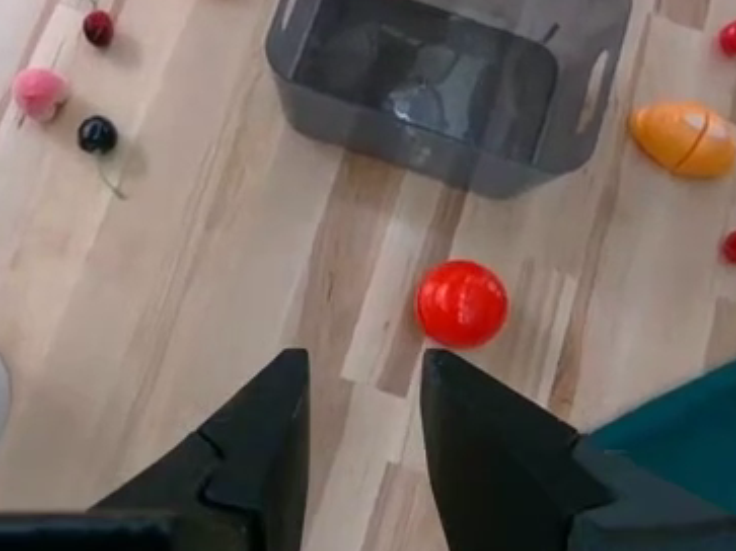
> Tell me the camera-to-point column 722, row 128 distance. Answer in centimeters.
45.0 cm
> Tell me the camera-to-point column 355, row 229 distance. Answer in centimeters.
43.7 cm
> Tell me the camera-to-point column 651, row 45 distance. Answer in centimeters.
49.4 cm
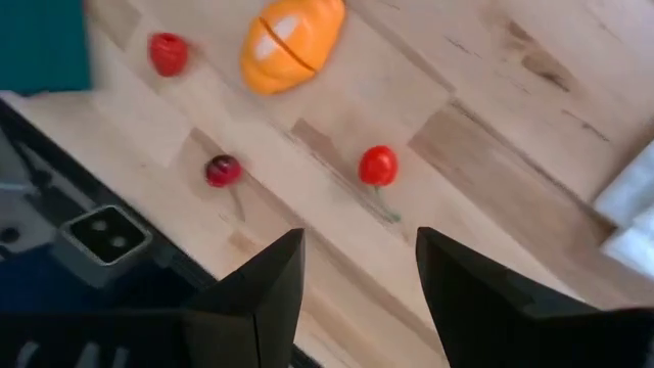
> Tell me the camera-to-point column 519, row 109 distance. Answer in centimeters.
18.9 cm
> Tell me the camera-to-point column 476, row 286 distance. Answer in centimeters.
6.9 cm
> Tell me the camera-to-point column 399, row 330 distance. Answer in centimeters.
24.6 cm
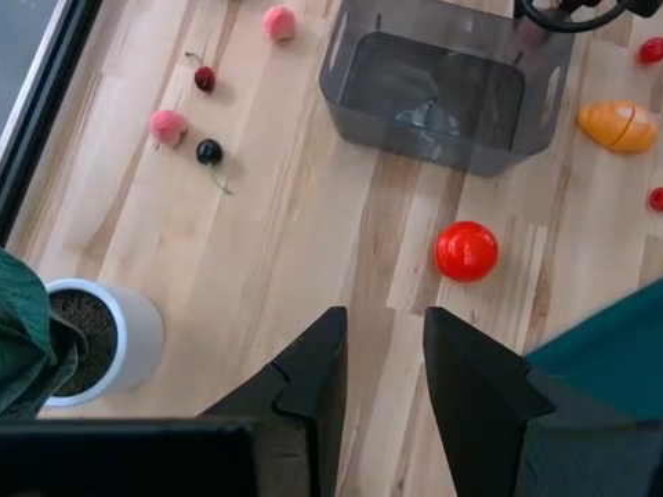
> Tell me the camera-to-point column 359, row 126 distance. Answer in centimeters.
39.2 cm
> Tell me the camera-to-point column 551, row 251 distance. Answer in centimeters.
41.7 cm
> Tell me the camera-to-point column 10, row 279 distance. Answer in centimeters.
23.8 cm
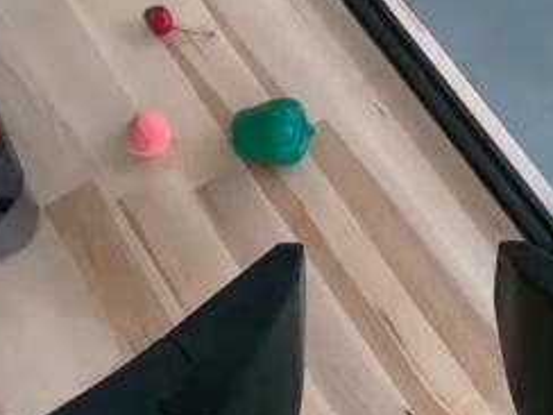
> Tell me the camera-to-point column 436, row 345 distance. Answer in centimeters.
50.8 cm
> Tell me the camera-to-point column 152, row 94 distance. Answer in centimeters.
55.3 cm
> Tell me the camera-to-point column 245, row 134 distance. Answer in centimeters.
52.0 cm
